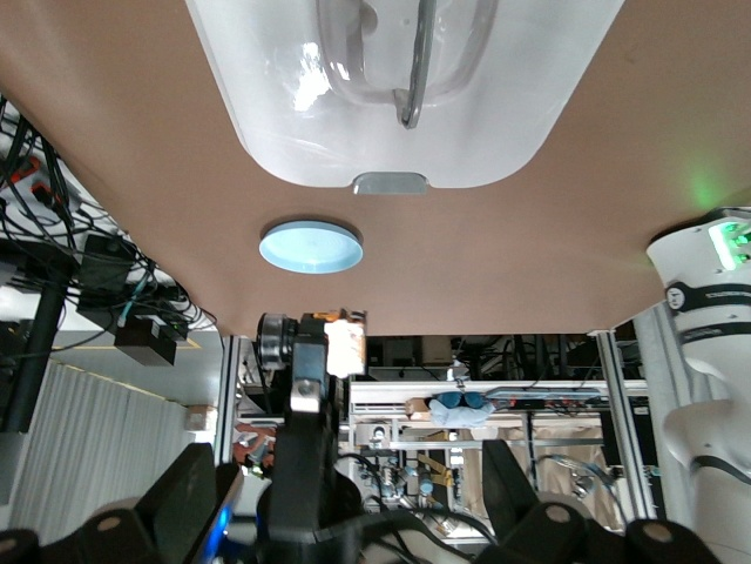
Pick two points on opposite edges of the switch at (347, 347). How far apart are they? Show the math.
Real span ≈ 3.0 cm
Edges: (327, 349), (365, 347)
Span in the image = √((365 - 327)² + (349 - 347)²) = 38 px
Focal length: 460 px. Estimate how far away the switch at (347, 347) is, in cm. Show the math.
Depth = focal length × real span / span in the image = 460 × 3.0 / 38 = 36.3 cm
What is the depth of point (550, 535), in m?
0.096
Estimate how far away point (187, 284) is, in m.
1.009
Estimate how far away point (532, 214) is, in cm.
74.1
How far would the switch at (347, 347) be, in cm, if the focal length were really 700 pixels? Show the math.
Depth = focal length × real span / span in the image = 700 × 3.0 / 38 = 55.3 cm
